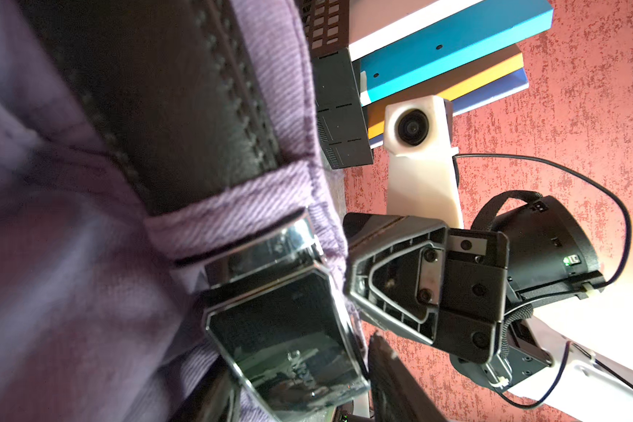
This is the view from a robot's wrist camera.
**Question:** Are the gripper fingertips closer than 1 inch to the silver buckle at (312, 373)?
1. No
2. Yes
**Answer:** 2. Yes

